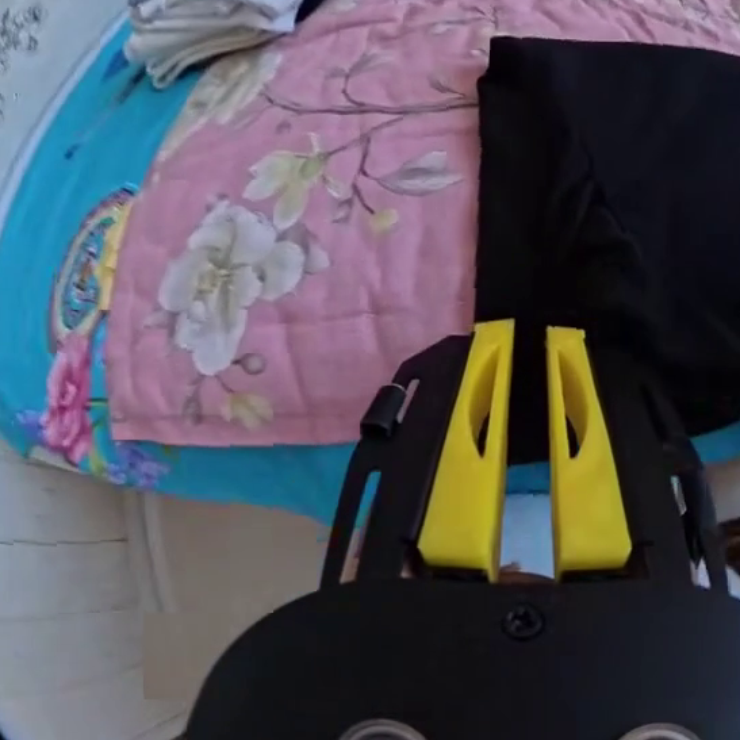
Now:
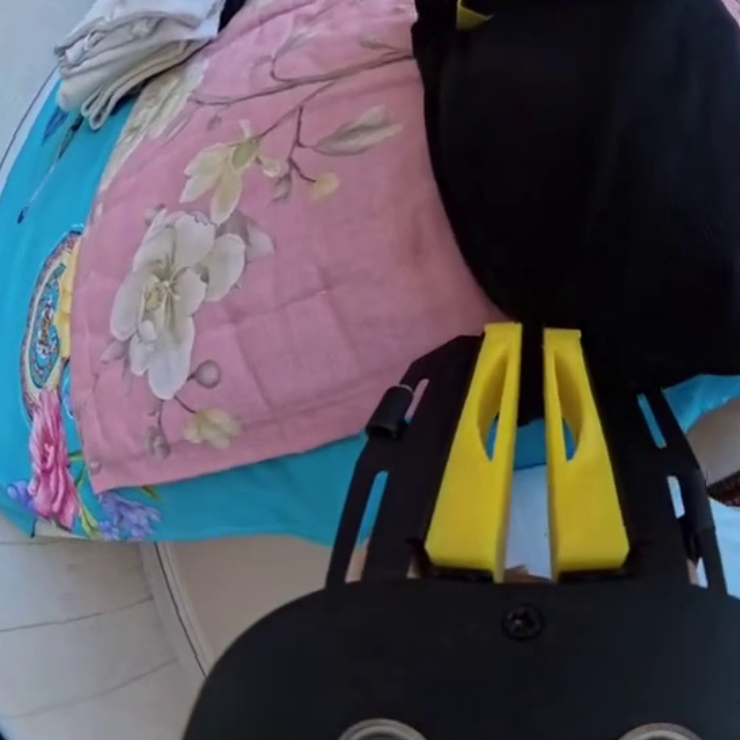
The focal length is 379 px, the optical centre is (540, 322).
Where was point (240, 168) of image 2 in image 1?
[306, 181]
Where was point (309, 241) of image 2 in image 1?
[364, 267]
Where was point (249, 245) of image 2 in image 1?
[308, 258]
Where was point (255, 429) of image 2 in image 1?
[287, 419]
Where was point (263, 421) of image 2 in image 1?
[296, 414]
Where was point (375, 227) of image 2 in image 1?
[424, 268]
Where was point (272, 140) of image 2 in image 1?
[339, 161]
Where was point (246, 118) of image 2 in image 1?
[316, 132]
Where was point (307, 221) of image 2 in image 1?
[365, 248]
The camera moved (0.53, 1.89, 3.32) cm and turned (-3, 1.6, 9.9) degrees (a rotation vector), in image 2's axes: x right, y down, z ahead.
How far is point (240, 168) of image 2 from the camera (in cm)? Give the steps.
Same point in image 1: (306, 181)
Lens distortion: too large to triangulate
Estimated depth ≈ 19.0 cm
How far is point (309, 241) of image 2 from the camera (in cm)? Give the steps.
Same point in image 1: (364, 267)
Lens distortion: too large to triangulate
Estimated depth ≈ 18.3 cm
